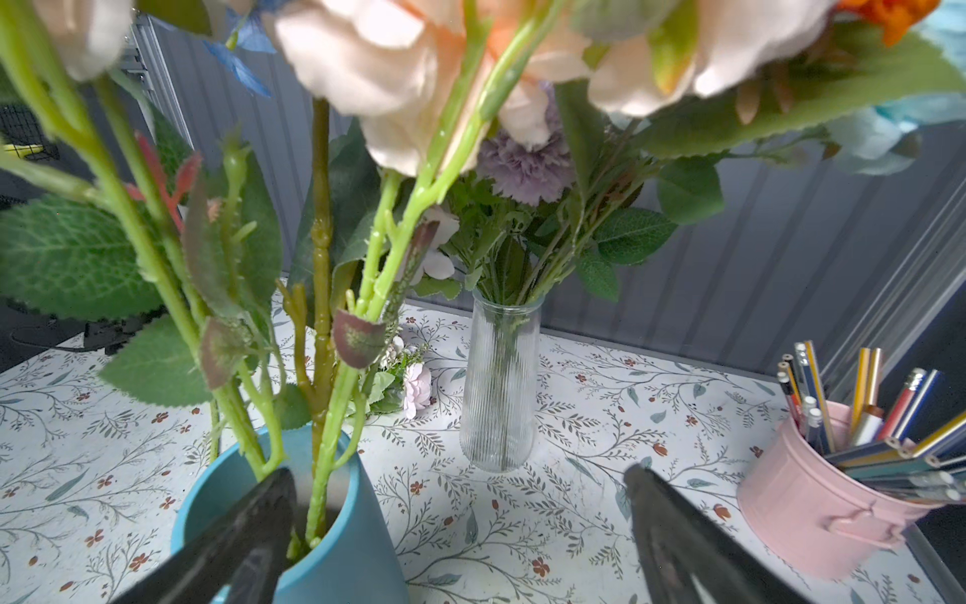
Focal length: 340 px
Q1. Is the vase at (498, 424) located at the right of the gripper, in this picture?
A: Yes B: No
A1. A

Q2. After going 7.9 centimeters forward, am I still short of the vase at (498, 424)?
A: No B: Yes
A2. B

